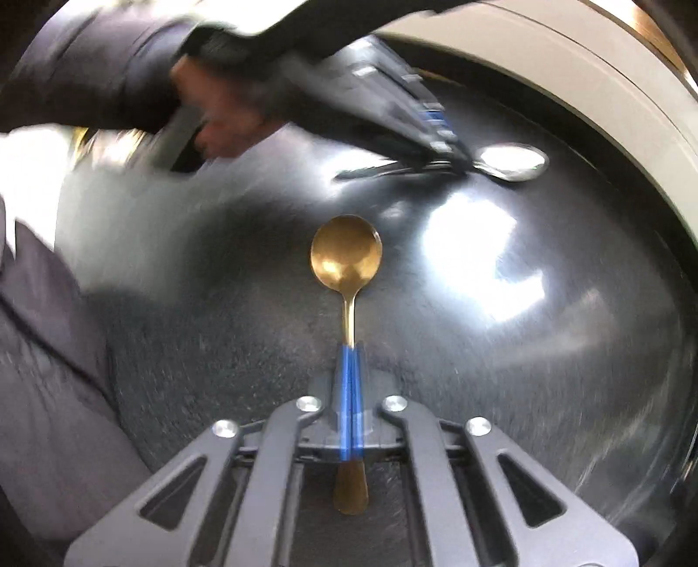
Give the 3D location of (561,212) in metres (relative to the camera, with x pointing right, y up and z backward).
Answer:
(0.169, 0.060, -0.159)

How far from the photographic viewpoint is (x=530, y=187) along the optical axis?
0.553ft

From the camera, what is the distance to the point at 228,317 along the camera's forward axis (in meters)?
0.150

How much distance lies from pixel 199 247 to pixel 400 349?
152 mm

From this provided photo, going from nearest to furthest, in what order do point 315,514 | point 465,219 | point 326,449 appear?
point 326,449 < point 315,514 < point 465,219

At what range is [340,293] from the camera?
5.87 inches

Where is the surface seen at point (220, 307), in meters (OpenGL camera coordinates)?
(-0.081, -0.013, -0.152)

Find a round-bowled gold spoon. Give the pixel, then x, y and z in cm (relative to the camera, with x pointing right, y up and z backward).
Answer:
(347, 257), at (-0.2, 1.6, -14.9)

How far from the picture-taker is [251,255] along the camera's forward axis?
0.535 feet

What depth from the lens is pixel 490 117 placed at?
20.2 centimetres

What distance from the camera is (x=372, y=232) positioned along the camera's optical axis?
15.2 centimetres

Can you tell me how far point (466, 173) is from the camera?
0.175 meters

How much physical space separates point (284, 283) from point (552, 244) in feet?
0.608

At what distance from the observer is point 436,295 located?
14.5 centimetres

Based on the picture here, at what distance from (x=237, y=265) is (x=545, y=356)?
0.200 m

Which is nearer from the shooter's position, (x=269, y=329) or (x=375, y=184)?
(x=269, y=329)

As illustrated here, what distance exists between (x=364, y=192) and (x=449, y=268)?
7.6cm

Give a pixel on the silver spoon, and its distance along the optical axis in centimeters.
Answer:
(513, 162), 16.5 centimeters

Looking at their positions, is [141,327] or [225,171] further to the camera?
[225,171]
